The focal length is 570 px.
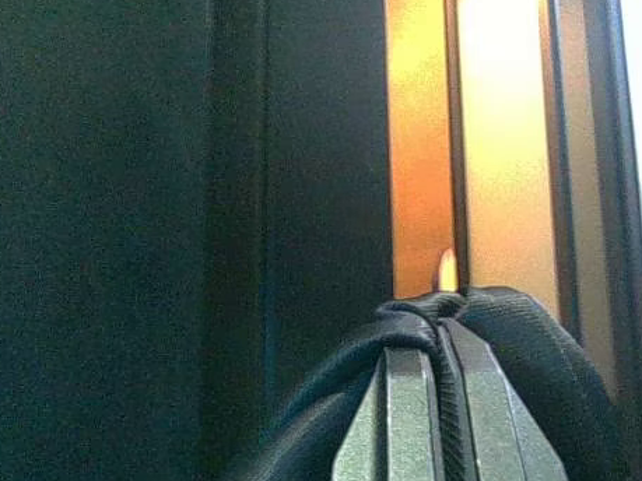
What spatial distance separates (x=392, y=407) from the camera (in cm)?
7.8

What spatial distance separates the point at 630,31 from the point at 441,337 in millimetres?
1166

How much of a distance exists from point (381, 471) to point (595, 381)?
55mm

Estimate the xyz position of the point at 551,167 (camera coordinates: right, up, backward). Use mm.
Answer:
(405, 129, -951)

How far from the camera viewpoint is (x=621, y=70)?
3.307 ft

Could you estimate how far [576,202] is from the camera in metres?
0.933

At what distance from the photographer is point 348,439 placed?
7.6 cm

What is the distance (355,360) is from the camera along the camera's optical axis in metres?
0.092

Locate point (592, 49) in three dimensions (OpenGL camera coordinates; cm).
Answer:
(51.8, 36.5, -103.4)

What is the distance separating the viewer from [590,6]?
104.3 cm

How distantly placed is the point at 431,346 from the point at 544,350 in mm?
28

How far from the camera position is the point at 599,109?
3.321 feet

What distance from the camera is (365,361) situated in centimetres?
9.2

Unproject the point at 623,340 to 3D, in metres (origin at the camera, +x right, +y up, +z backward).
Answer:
(0.506, -0.167, -0.883)

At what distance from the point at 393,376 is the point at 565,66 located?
3.483ft

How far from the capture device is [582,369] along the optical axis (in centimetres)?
10.2
